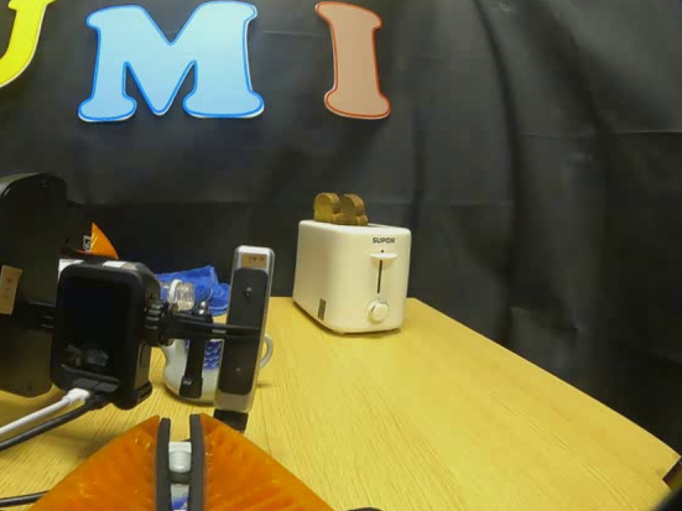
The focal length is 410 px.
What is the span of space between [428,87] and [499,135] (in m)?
0.195

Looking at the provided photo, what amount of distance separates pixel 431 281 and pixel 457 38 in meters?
0.617

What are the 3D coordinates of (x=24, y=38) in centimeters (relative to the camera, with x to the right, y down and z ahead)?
(-57.8, -52.5, 49.2)

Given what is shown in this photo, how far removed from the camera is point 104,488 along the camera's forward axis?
74mm

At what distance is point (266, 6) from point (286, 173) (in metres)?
0.416

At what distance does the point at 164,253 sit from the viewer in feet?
2.224

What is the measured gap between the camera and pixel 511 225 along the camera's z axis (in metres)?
0.768

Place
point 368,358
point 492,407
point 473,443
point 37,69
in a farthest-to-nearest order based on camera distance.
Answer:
point 37,69
point 368,358
point 492,407
point 473,443

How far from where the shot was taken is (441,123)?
80.5 centimetres

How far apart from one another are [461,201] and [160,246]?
61.7 cm

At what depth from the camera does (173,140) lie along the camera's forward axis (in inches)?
25.28

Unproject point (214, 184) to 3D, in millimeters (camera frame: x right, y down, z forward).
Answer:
(-225, -147, 682)

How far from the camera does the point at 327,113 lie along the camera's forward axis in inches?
29.06

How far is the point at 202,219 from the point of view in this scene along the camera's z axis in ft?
2.254

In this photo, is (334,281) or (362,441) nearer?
(362,441)

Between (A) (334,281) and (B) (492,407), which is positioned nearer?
(B) (492,407)

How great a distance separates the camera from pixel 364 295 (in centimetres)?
54.4

